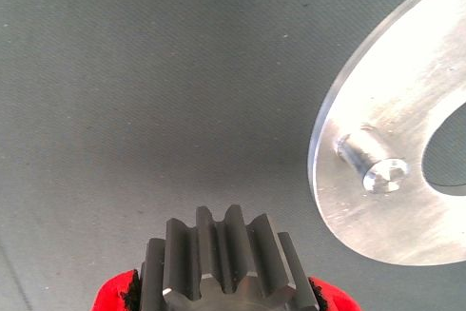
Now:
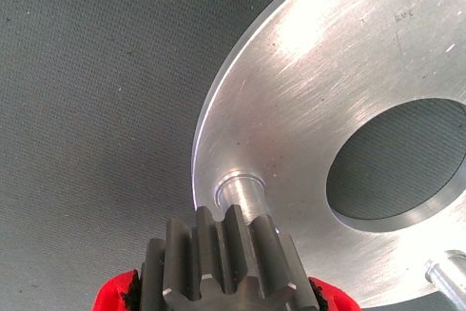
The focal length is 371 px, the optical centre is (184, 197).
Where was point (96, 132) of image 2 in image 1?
[251, 71]
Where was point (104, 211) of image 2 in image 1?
[229, 146]
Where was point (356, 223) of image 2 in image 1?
[434, 186]
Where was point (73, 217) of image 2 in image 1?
[201, 148]
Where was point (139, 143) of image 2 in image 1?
[283, 87]
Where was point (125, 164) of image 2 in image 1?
[264, 104]
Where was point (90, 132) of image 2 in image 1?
[246, 70]
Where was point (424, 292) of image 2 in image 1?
out of view
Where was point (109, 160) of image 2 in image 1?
[253, 99]
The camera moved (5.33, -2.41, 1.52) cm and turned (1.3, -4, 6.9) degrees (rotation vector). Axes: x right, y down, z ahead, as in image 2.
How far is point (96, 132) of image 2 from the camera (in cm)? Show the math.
Same point in image 1: (251, 71)
Lens distortion: small
Corrected for the turn = (251, 71) rotated by (-1.3, 4, -6.9) degrees = (262, 70)
Shift in x = 262 − 96 = 166 px
Pixels from centre = 262 − 184 = 78 px
Depth = (focal length × move right − pixels from centre × move ahead) / shift = (371 × 5.33 − 78 × 1.52) / 166 = (1977.43 − 118.56) / 166 = 1858.87 / 166 = 11.2 cm
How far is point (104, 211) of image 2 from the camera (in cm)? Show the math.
Same point in image 1: (229, 146)
Lens distortion: small
Corrected for the turn = (229, 146) rotated by (-1.3, 4, -6.9) degrees = (249, 147)
Shift in x = 249 − 104 = 145 px
Pixels from centre = 249 − 184 = 65 px
Depth = (focal length × move right − pixels from centre × move ahead) / shift = (371 × 5.33 − 65 × 1.52) / 145 = (1977.43 − 98.8) / 145 = 1878.63 / 145 = 13.0 cm
